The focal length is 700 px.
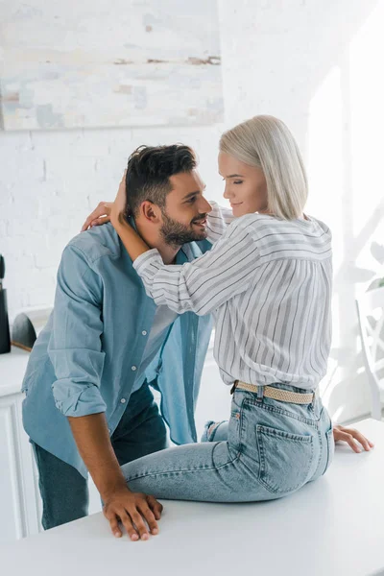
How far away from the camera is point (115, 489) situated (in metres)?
1.37

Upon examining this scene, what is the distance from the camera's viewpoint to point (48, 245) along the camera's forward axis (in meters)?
2.75

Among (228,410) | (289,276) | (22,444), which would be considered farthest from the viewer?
(228,410)

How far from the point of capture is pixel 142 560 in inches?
47.9

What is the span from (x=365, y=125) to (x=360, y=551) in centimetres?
286

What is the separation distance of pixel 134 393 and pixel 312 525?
2.23ft

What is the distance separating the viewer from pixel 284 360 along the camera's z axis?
1.35 m

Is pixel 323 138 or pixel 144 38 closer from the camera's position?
pixel 144 38

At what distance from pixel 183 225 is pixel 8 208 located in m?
1.23

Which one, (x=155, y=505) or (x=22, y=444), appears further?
(x=22, y=444)

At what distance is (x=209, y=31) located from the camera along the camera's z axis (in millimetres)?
3016

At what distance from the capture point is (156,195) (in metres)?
1.62

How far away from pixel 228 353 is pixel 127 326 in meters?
0.33

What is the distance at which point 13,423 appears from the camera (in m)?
2.23

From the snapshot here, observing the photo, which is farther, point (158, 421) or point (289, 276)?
point (158, 421)

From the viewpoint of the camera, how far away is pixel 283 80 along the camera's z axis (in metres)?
3.34

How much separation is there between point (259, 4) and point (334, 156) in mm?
846

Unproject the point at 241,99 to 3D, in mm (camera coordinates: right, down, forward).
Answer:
(227, -867, 3203)

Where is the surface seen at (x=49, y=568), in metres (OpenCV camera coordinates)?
(-0.25, 0.49, 1.21)

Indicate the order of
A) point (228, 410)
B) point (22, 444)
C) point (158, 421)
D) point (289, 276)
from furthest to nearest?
point (228, 410)
point (22, 444)
point (158, 421)
point (289, 276)

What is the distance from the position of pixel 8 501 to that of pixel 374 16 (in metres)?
2.95

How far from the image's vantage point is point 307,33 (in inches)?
134

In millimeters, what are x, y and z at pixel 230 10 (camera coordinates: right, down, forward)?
(174, -1244, 3121)
